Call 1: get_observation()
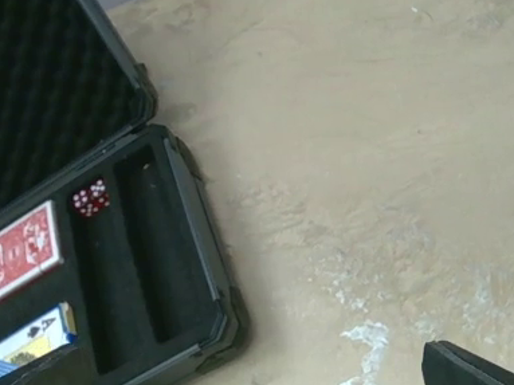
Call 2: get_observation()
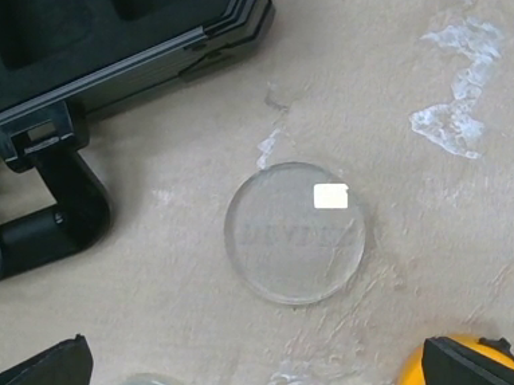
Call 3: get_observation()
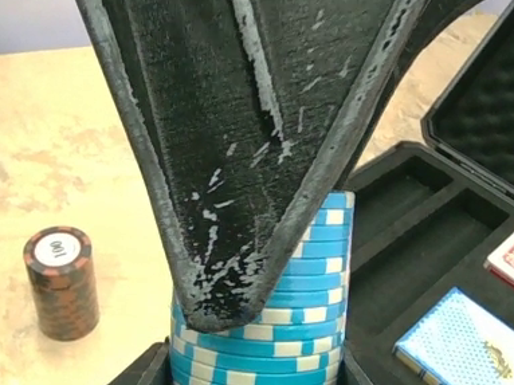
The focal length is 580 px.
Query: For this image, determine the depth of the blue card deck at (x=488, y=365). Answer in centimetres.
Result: 33 centimeters
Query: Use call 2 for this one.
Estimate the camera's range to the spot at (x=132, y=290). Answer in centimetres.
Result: 28 centimeters
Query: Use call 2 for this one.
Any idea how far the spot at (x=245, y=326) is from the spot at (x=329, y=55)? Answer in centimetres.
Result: 13 centimeters
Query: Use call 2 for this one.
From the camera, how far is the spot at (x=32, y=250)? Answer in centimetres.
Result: 27 centimeters
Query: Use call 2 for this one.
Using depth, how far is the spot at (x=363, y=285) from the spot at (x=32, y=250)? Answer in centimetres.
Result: 15 centimeters
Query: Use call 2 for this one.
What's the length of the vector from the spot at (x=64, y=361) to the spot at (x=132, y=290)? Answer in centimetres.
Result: 16 centimeters
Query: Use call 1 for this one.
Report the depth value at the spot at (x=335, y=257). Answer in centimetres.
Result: 43 centimeters
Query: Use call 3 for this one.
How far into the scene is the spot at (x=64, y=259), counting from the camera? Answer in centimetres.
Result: 35 centimeters
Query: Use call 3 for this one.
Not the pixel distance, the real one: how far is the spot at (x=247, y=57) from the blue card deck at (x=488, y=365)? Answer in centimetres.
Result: 30 centimeters
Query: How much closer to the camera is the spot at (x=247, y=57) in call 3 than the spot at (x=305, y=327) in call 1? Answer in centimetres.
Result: 33 centimeters
